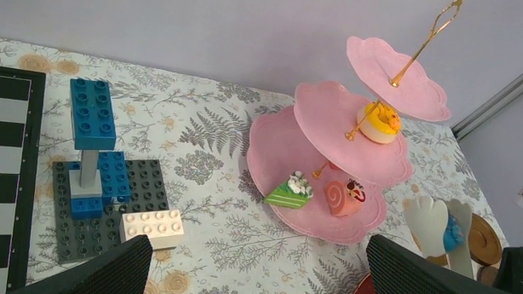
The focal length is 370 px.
Q1. From the tips of the fingers, how far is it to the yellow cake located at x=380, y=125?
A1. 44.4 centimeters.

Q2. Is the green cake slice found on the right side of the jaws from the camera's view?
A2. Yep.

Q3. Estimate depth: the green cake slice.
A3. 52.1 centimeters.

